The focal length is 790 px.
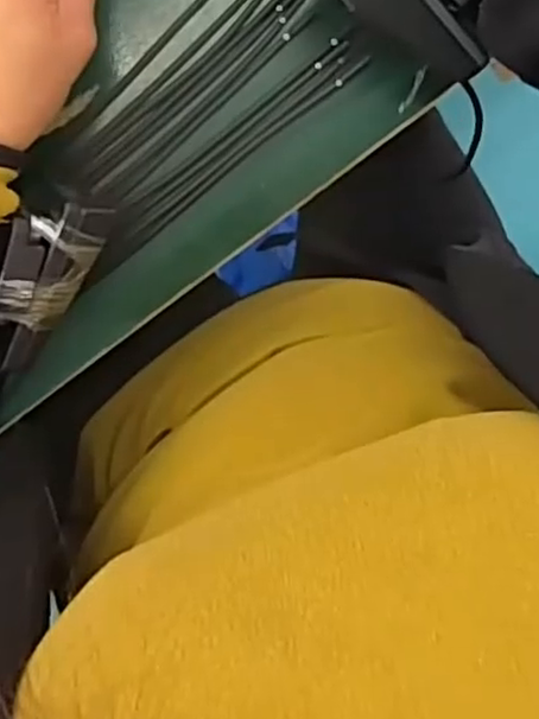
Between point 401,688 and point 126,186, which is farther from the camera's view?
point 126,186

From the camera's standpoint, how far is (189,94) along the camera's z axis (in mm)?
352

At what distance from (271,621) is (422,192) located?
0.459m

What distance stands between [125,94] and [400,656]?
0.861 ft

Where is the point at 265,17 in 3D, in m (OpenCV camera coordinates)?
(-0.002, -0.158, 0.343)

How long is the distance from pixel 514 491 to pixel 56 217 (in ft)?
0.596

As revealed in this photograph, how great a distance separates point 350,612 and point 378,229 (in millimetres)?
438

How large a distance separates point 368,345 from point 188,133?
0.417 ft

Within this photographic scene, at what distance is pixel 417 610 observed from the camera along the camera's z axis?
0.614 feet

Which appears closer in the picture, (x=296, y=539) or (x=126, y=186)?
(x=296, y=539)

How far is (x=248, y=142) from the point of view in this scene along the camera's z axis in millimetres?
362

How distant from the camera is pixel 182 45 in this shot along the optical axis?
345 millimetres

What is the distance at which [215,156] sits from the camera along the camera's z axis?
1.183ft

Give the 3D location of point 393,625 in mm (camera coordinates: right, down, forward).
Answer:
(27, 55, 187)

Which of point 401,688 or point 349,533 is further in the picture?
point 349,533

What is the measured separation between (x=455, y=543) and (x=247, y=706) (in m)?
0.056

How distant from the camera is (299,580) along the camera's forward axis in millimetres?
197

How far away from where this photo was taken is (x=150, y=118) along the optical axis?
35.1 centimetres

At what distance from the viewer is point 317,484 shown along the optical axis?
22.2 cm

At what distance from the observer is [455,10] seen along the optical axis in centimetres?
29.3

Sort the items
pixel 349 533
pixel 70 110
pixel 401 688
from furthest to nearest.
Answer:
1. pixel 70 110
2. pixel 349 533
3. pixel 401 688

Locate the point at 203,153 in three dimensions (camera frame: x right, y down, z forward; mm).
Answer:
(-31, -97, 359)

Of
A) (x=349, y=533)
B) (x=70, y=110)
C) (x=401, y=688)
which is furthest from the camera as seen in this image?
(x=70, y=110)
